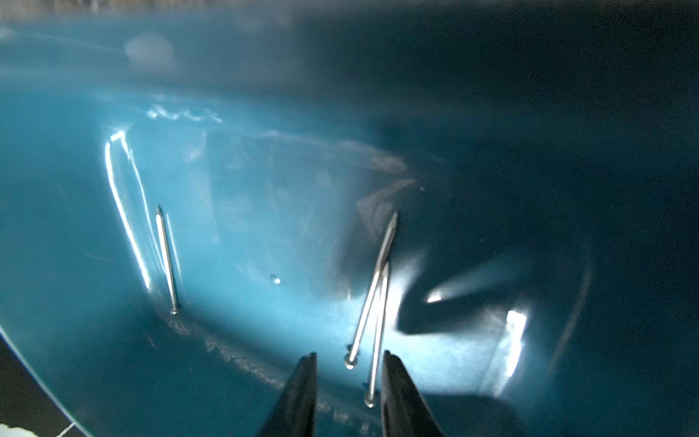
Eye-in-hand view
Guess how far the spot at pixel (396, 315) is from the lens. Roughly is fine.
It's about 4 inches away.

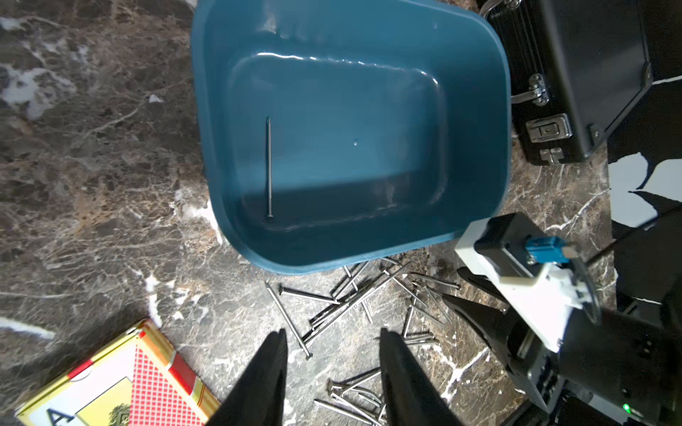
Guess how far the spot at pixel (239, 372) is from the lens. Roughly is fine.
It's about 8 inches away.

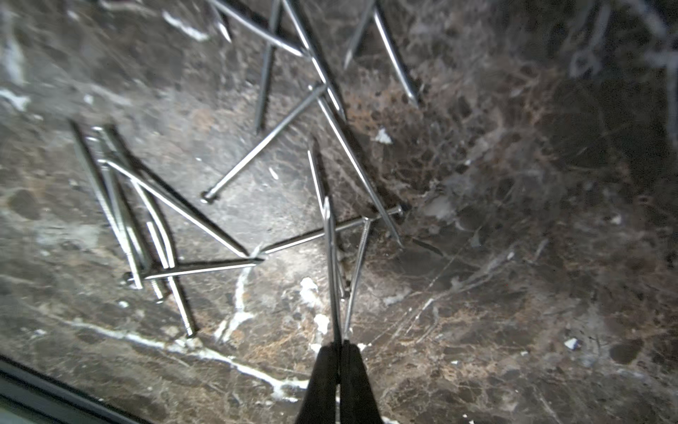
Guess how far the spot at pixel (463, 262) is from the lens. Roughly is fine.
It's about 5 inches away.

